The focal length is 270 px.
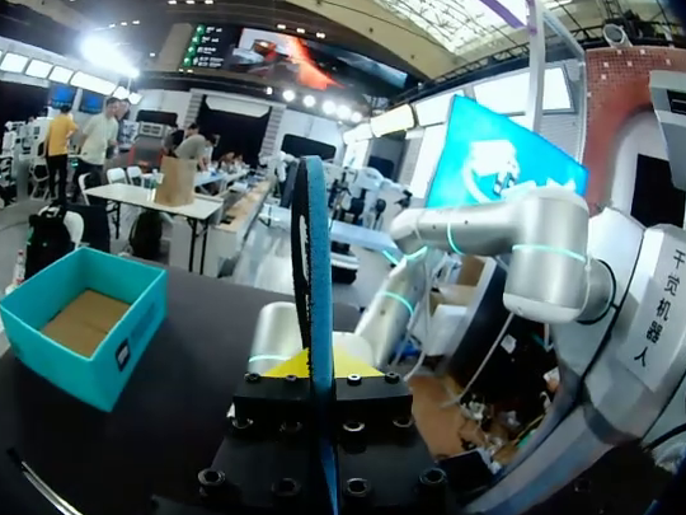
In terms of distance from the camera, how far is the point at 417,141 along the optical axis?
15.951 feet

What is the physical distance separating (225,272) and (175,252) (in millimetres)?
578

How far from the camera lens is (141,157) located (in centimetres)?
373.5

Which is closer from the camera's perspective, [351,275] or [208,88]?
[351,275]

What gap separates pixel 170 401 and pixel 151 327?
0.206m

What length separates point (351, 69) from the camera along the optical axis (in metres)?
5.465

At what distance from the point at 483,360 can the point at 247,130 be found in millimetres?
6383

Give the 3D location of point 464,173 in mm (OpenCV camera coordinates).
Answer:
(617, -412, 1210)

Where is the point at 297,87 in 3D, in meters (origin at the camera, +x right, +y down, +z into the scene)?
(-1.043, -4.148, 5.550)

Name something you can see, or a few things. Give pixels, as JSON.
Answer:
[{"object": "insole", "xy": [316, 252]}, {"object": "teal box", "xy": [84, 323]}]

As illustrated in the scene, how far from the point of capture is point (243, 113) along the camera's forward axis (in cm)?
554.5

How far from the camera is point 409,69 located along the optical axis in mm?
5084

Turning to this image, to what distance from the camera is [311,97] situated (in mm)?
5670

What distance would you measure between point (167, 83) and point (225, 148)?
107.07 inches

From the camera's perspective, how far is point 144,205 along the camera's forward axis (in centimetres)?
154.4

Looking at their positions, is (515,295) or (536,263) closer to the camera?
(536,263)

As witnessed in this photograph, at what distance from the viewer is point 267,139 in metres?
5.827

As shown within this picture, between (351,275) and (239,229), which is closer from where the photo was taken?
(239,229)
